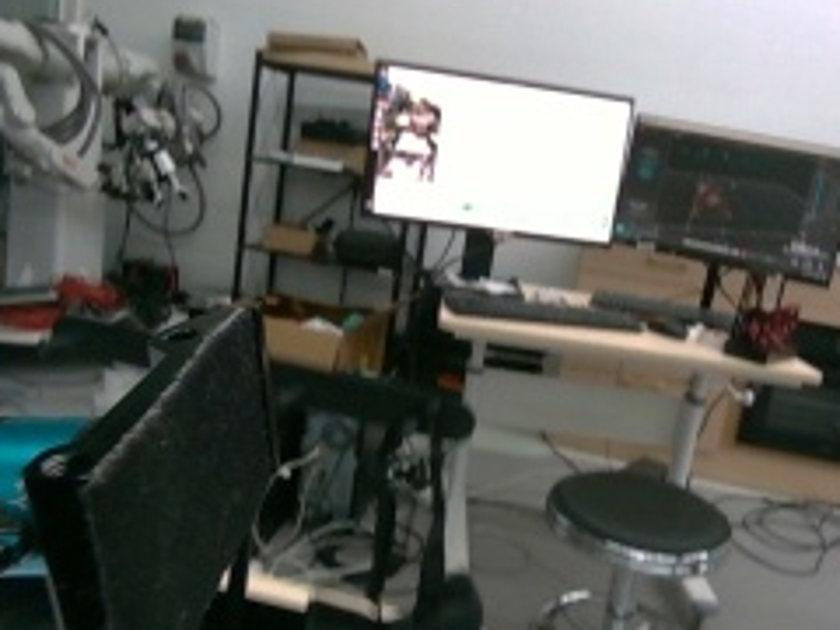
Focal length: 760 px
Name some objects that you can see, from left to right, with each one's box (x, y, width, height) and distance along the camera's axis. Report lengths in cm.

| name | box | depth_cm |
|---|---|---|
| cardboard box | [262, 294, 130, 80] | 267.5 |
| cardboard box | [262, 224, 56, 32] | 316.6 |
| cardboard box | [266, 32, 108, 45] | 307.6 |
| cardboard box | [294, 140, 74, 35] | 314.5 |
| computer monitor | [364, 60, 270, 185] | 177.8 |
| white standing desk | [438, 308, 384, 262] | 195.1 |
| black keyboard | [441, 290, 203, 42] | 162.4 |
| black keyboard | [592, 290, 140, 39] | 189.0 |

